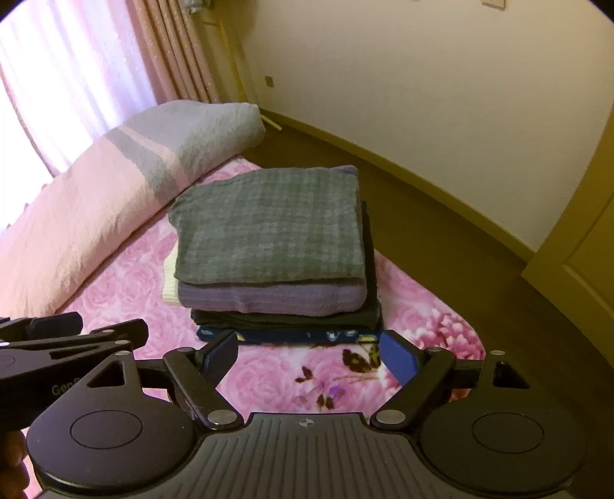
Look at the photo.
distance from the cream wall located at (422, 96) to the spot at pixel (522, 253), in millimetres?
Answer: 820 millimetres
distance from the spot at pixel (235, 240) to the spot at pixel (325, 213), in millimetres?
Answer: 122 millimetres
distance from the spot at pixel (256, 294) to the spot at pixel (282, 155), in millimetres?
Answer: 1502 millimetres
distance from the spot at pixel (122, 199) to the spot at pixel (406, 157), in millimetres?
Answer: 1238 millimetres
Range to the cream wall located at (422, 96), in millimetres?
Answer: 975 millimetres
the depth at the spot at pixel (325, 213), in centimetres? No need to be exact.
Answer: 36 centimetres
